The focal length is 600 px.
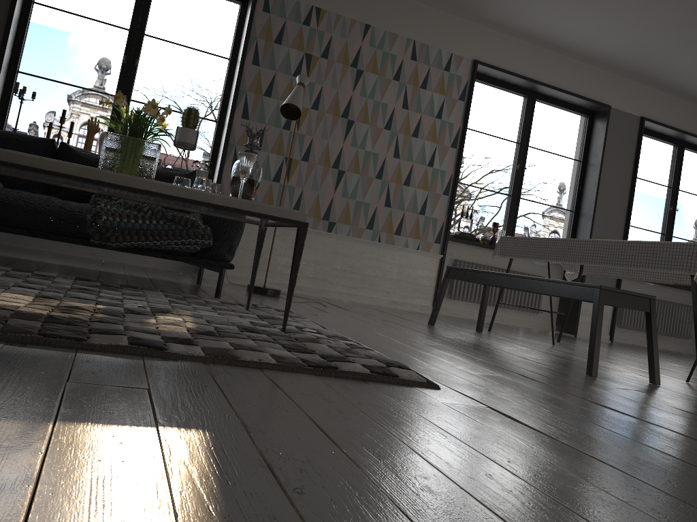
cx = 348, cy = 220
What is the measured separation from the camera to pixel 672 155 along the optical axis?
7499 millimetres

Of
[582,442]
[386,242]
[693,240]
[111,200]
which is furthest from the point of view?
[693,240]

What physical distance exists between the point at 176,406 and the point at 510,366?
1980 mm

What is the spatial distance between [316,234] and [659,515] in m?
4.60

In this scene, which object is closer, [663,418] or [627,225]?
[663,418]

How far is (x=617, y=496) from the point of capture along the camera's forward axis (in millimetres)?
1093

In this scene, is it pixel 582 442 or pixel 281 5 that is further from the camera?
pixel 281 5

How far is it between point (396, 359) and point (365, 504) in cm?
151

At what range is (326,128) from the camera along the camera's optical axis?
5585mm

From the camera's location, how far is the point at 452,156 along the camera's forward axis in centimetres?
607

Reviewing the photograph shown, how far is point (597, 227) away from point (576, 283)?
3.85m

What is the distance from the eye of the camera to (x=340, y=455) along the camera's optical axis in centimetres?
104

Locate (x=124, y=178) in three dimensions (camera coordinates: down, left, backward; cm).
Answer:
(-15, 81, -218)

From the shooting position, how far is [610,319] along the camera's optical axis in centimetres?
680

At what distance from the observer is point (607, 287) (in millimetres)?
3093

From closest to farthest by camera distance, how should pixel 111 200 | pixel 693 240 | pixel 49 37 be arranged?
pixel 111 200 < pixel 49 37 < pixel 693 240

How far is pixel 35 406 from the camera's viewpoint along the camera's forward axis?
101 cm

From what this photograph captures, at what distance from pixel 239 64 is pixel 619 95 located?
434 cm

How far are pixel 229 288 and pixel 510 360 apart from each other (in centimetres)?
226

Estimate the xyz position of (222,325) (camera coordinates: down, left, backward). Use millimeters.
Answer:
(396, 468, -2246)

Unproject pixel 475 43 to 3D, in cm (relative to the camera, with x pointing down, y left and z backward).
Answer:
(-181, -130, -618)

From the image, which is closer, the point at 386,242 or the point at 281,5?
the point at 281,5

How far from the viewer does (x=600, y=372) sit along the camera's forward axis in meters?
3.25
